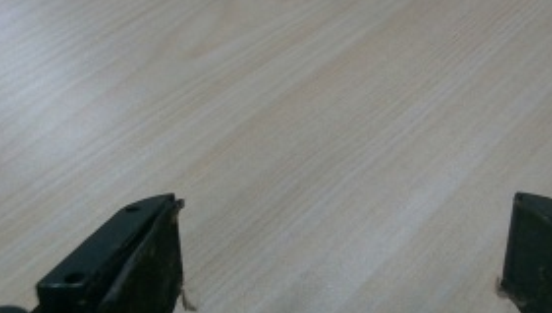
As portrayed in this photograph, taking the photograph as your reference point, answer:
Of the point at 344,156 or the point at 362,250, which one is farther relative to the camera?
the point at 344,156

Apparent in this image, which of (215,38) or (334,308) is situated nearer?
(334,308)

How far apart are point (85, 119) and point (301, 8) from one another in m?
0.115

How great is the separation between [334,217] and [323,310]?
32 mm

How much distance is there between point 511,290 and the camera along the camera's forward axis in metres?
0.090

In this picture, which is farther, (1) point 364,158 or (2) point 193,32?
(2) point 193,32

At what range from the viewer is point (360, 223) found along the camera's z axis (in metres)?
0.138

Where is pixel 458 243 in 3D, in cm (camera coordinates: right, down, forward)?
(5.7, 2.7, 12.8)

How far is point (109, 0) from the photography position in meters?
0.248

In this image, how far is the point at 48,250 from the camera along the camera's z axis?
149mm

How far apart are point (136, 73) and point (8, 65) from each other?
70mm

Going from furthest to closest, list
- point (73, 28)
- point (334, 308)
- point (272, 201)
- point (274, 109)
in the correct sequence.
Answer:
point (73, 28) > point (274, 109) > point (272, 201) > point (334, 308)

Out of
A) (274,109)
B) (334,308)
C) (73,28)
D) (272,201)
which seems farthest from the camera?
(73,28)

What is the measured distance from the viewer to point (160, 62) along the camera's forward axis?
0.679 ft

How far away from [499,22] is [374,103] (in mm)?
78

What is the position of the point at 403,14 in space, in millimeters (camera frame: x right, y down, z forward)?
(62, -68, 205)

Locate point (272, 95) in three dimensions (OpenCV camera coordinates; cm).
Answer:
(-0.1, -2.5, 18.2)

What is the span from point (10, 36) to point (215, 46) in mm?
116

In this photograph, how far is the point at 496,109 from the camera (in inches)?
6.30

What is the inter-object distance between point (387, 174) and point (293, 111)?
0.048 metres

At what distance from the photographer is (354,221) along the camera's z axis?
0.139 m

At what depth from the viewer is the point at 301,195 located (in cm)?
14.8

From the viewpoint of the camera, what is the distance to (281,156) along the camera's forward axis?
0.160m
